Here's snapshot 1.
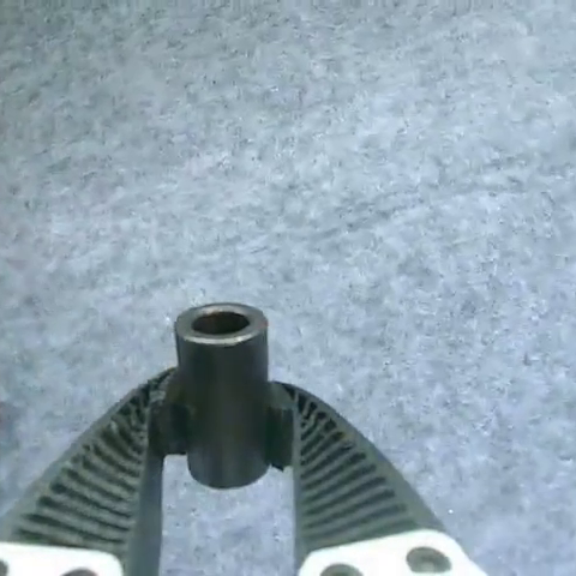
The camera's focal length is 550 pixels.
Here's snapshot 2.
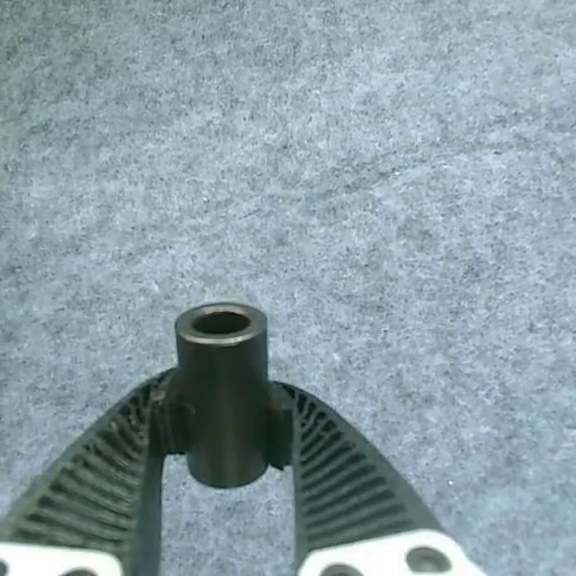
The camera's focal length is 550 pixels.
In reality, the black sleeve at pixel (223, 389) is 21 mm wide.
